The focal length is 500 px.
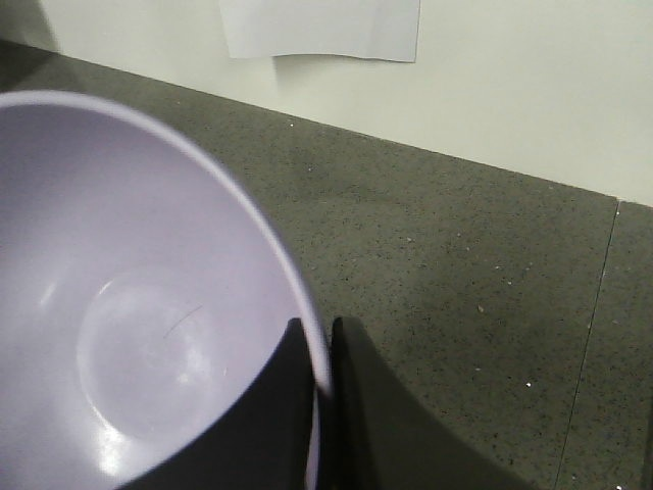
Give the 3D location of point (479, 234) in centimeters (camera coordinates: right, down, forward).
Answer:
(16.6, 0.4, 54.1)

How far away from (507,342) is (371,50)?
33.2 cm

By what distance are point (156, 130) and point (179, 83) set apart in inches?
27.67

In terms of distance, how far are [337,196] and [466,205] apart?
148mm

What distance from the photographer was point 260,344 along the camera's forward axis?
0.15 meters

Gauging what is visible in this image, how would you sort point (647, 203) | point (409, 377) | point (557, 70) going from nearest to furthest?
point (409, 377), point (557, 70), point (647, 203)

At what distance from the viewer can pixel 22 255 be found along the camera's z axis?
0.16 meters

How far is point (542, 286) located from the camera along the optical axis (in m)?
0.49

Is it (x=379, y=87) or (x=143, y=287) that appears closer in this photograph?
(x=143, y=287)

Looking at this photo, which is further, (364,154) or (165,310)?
(364,154)

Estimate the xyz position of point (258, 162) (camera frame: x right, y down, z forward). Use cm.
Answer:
(-8.3, -8.7, 64.5)

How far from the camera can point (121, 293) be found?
0.545 ft

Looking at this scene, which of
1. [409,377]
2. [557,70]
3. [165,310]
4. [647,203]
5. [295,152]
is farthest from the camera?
[295,152]

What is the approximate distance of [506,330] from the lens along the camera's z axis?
0.47m

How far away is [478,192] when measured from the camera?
1.900ft

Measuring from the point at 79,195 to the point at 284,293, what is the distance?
70 millimetres

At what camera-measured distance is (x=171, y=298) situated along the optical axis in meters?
0.16

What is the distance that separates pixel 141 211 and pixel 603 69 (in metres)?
0.47

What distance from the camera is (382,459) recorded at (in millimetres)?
64

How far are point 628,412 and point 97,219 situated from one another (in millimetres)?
432

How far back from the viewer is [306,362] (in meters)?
0.09

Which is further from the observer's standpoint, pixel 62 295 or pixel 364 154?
pixel 364 154

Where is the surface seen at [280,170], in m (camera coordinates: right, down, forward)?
(-0.055, -0.075, 0.632)
